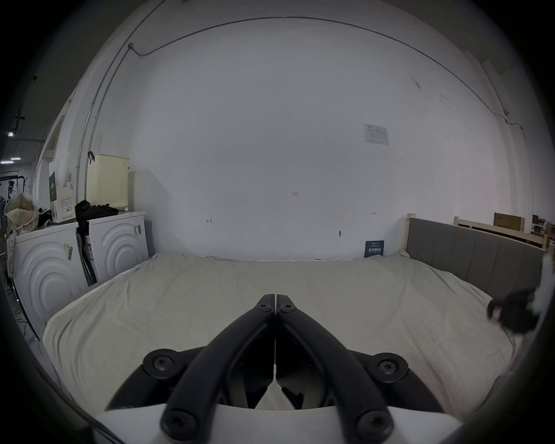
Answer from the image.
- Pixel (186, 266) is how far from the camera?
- 89 centimeters
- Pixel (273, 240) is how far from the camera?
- 117 centimeters
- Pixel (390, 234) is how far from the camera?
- 113 centimeters
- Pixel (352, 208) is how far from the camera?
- 112 centimeters
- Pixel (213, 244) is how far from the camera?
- 120 centimeters
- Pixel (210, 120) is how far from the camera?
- 107 centimeters
